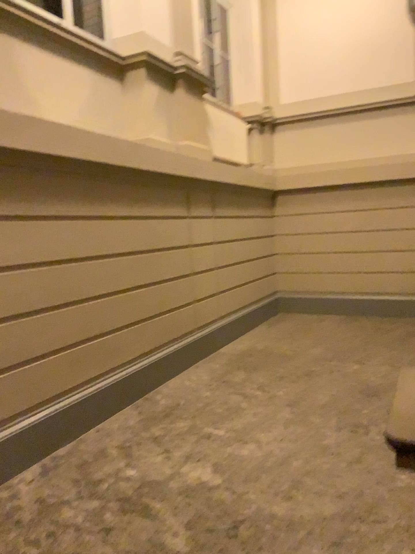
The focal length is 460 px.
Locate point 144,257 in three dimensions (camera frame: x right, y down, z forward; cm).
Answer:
(-56, -12, 420)

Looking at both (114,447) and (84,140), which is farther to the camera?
(84,140)

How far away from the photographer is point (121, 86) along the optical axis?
4.38 meters

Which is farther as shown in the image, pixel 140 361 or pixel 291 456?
pixel 140 361

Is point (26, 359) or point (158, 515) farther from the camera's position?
point (26, 359)

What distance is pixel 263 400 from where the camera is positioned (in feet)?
12.3

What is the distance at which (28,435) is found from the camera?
2.87 metres

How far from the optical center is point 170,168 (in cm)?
440

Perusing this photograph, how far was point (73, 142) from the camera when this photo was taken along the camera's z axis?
323 centimetres

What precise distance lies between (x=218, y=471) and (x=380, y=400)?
1554 millimetres

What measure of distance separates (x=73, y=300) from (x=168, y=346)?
4.74 ft

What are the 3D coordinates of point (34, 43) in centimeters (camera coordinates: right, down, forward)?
(-131, -173, 349)

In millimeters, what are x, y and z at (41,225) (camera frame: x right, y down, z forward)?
(-1097, -303, 3043)

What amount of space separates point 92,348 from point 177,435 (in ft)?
3.05

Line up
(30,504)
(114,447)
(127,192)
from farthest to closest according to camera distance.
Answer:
(127,192), (114,447), (30,504)

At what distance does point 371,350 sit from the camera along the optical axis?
481 centimetres

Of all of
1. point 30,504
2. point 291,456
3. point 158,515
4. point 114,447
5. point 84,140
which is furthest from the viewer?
point 84,140

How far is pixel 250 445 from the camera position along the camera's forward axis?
2.98 metres

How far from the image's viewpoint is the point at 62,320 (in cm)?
323

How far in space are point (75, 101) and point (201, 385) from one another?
2725 millimetres

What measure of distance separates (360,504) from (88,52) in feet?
12.9

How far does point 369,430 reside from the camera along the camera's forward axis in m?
3.08

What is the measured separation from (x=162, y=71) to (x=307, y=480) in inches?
154
